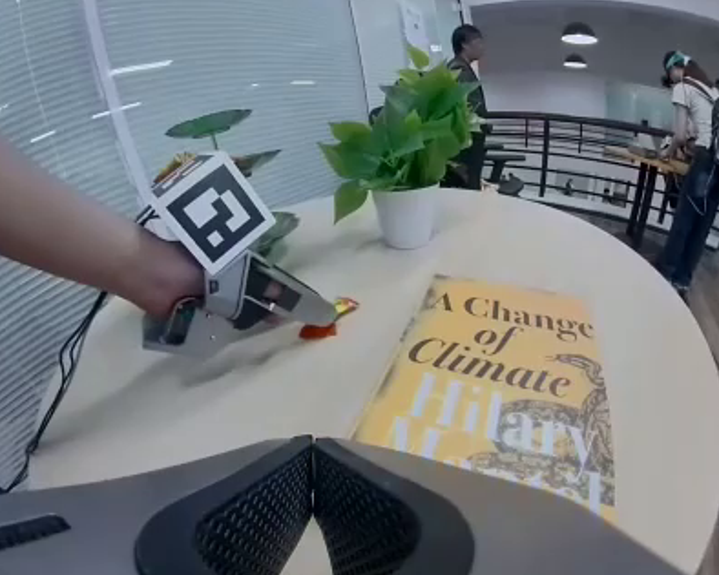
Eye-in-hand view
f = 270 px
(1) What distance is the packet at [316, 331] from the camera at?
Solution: 290 mm.
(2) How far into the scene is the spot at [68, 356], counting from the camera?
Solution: 291 mm.
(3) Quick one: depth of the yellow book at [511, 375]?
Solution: 186 mm.
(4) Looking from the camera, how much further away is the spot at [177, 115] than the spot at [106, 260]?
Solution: 453 mm.
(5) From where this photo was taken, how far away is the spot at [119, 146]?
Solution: 507 mm.
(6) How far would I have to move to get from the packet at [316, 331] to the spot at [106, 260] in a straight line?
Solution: 208 mm.
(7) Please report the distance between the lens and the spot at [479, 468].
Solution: 134 mm.
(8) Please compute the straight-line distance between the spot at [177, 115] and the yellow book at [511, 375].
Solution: 922 mm.
